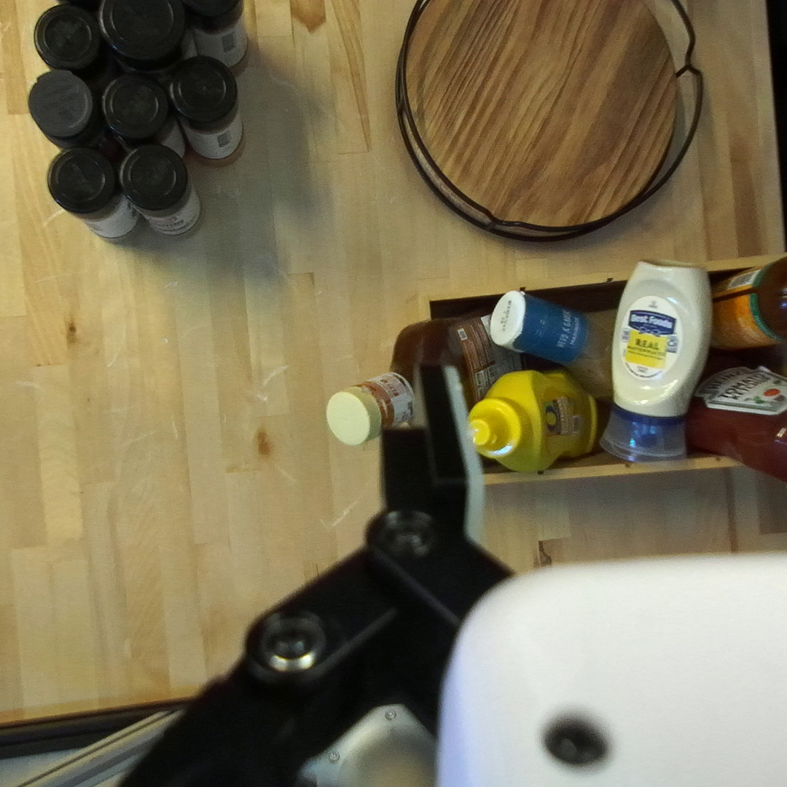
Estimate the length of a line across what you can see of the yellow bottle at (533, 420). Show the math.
Physical size ≈ 7.2 cm
Opposite edges: (522, 370), (544, 469)
Apparent size = √((544 − 522)² + (469 − 370)²) = 101 px
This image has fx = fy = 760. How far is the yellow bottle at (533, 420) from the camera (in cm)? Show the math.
Distance from the camera = focal length × physical size / apparent size = 760 × 7.2 / 101 = 54.2 cm
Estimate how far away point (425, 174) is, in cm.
61.1
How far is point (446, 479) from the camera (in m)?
0.123
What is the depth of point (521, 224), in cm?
59.2
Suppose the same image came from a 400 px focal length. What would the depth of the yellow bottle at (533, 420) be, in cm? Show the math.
Distance from the camera = focal length × physical size / apparent size = 400 × 7.2 / 101 = 28.5 cm
